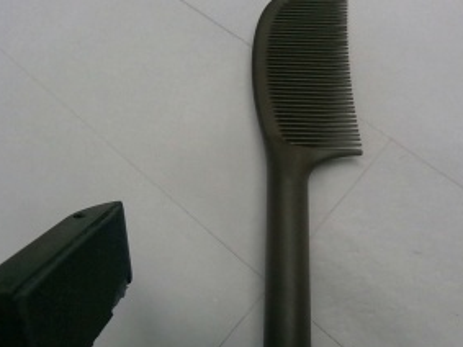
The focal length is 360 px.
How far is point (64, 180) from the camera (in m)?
0.18
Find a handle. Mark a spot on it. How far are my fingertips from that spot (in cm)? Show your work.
Where the fingertips would meet: at (299, 216), depth ≈ 11.2 cm
Handle: at (290, 298), depth ≈ 14.6 cm
Forward = object depth − fingertip depth = 14.6 − 11.2 = 3.4 cm
Right of the fingertips ≈ -0.1 cm
Down from the fingertips ≈ 3.6 cm
Total distance = √(forward² + right² + down²) = √(3.4² + (-0.1)² + 3.6²) = 5.0 cm
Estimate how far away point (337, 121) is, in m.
0.18
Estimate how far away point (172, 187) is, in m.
0.18
